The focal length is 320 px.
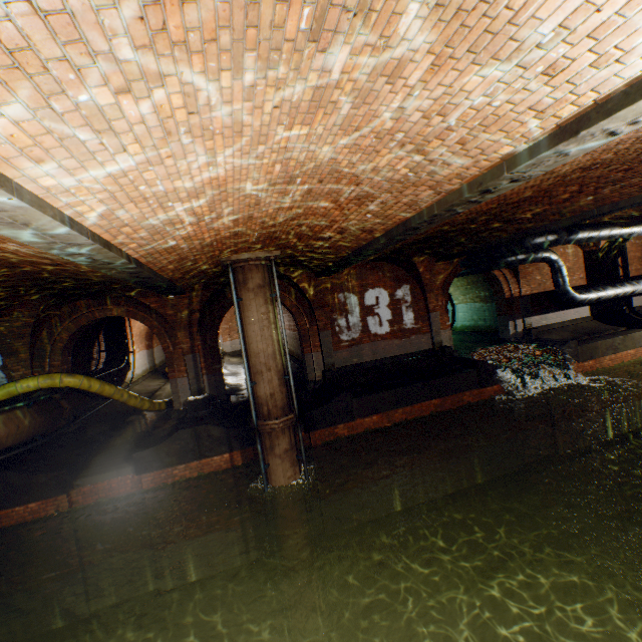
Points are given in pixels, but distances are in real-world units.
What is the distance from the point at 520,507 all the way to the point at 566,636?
4011mm

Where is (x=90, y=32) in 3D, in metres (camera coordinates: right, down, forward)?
(-1.12, -1.40, 1.56)

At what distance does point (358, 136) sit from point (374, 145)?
26 centimetres

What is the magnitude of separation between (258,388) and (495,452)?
32.3 ft

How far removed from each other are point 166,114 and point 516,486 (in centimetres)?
1506

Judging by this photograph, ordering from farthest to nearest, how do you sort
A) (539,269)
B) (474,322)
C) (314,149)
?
(474,322) → (539,269) → (314,149)

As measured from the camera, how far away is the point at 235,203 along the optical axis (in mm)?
4367

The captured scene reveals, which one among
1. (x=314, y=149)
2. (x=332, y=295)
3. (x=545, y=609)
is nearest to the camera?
(x=314, y=149)

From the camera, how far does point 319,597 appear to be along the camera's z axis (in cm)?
870

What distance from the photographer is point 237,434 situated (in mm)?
9797

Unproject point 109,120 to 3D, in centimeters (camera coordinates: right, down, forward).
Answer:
(-142, -134, 215)

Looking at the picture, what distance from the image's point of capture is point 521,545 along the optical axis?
10008 millimetres

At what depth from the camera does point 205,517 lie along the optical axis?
9.64m

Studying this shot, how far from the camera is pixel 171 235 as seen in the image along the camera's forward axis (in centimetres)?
482

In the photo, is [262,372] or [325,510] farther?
[325,510]

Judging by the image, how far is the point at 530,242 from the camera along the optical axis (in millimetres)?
10906

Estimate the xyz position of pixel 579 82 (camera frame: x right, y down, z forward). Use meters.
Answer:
(1.91, -1.76, 2.37)

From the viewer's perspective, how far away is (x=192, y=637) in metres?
8.42

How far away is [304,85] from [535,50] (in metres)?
1.56

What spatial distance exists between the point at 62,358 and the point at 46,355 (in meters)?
0.43

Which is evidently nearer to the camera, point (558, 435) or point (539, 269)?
point (558, 435)

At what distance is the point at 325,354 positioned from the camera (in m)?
12.8

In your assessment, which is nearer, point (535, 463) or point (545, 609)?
point (545, 609)
